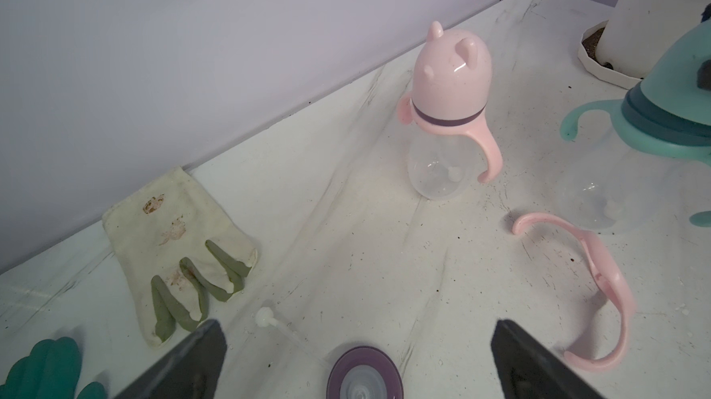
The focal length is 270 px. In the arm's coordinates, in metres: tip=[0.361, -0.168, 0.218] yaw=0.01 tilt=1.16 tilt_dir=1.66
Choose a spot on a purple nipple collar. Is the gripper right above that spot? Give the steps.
Purple nipple collar: at (364, 386)
Where the gripper would land: (398, 383)
Offset right in the picture ≈ -0.027 m
Offset up in the picture ≈ -0.003 m
Picture right, in the arm's axes = (cos(yaw), sin(yaw)) = (cos(0.01), sin(0.01)) = (1.000, 0.010)
Picture up, in the arm's axes = (-sin(yaw), cos(yaw)) = (-0.010, 1.000)
Move = offset right × picture right + offset up × picture up = -0.027 × (1.000, 0.010) + (-0.003) × (-0.010, 1.000) = (-0.027, -0.003) m
Goal = tip + move = (0.361, -0.168) + (-0.027, -0.003) = (0.334, -0.171) m
Distance to move = √((-0.027)² + (-0.003)²) = 0.027 m
Lined up (within 0.02 m)? 0.027 ≥ 0.02, so no
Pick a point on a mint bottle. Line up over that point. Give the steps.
Mint bottle: at (671, 120)
Where the gripper would land: (398, 383)
Offset right in the picture ≈ 0.208 m
Offset up in the picture ≈ 0.127 m
Picture right, in the arm's axes = (cos(yaw), sin(yaw)) = (cos(0.01), sin(0.01)) = (1.000, 0.010)
Picture up, in the arm's axes = (-sin(yaw), cos(yaw)) = (-0.010, 1.000)
Move = offset right × picture right + offset up × picture up = 0.208 × (1.000, 0.010) + 0.127 × (-0.010, 1.000) = (0.207, 0.129) m
Goal = tip + move = (0.361, -0.168) + (0.207, 0.129) = (0.568, -0.039) m
Distance to move = √(0.207² + 0.129²) = 0.244 m
Lined up already (within 0.02 m)? 0.244 ≥ 0.02, so no
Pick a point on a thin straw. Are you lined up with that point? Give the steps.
Thin straw: at (271, 320)
Where the gripper would land: (398, 383)
Offset right in the picture ≈ -0.129 m
Offset up in the picture ≈ 0.053 m
Picture right, in the arm's axes = (cos(yaw), sin(yaw)) = (cos(0.01), sin(0.01)) = (1.000, 0.010)
Picture up, in the arm's axes = (-sin(yaw), cos(yaw)) = (-0.010, 1.000)
Move = offset right × picture right + offset up × picture up = -0.129 × (1.000, 0.010) + 0.053 × (-0.010, 1.000) = (-0.130, 0.052) m
Goal = tip + move = (0.361, -0.168) + (-0.130, 0.052) = (0.231, -0.116) m
Distance to move = √((-0.130)² + 0.052²) = 0.140 m
Lined up (within 0.02 m)? 0.140 ≥ 0.02, so no
